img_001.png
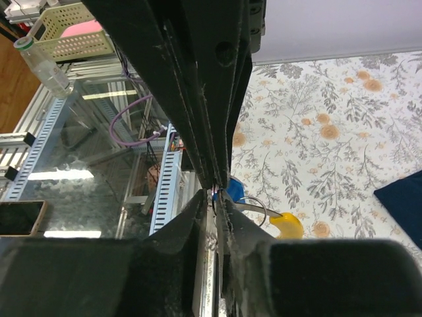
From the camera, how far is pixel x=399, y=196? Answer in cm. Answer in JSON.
{"answer_cm": 43.7}
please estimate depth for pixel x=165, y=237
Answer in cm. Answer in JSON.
{"answer_cm": 7.9}
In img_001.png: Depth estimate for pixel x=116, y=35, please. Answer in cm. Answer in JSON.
{"answer_cm": 8.8}
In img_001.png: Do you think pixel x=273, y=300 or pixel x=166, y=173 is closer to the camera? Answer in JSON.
{"answer": "pixel x=273, y=300"}
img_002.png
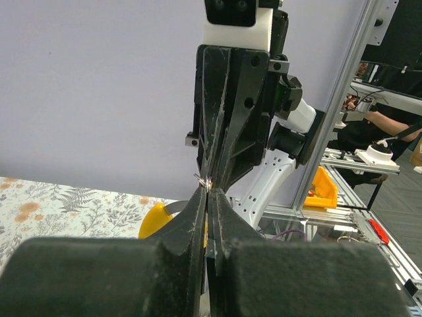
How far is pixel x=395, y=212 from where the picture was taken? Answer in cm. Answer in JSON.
{"answer_cm": 250.9}
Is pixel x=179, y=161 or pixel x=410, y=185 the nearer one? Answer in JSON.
{"answer": "pixel x=179, y=161"}
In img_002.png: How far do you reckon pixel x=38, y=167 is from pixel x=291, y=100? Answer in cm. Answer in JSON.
{"answer_cm": 83.0}
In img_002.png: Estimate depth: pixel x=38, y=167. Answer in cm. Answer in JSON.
{"answer_cm": 81.9}
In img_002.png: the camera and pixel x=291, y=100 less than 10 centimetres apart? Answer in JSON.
{"answer": false}
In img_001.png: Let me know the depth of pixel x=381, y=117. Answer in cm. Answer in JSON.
{"answer_cm": 56.0}
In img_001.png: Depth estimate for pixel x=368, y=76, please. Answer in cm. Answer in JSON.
{"answer_cm": 63.0}
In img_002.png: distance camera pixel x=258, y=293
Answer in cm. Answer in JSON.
{"answer_cm": 2.9}
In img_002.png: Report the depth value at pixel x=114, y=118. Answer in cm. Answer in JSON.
{"answer_cm": 74.6}
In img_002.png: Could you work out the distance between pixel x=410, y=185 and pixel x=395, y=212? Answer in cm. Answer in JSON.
{"answer_cm": 87.4}
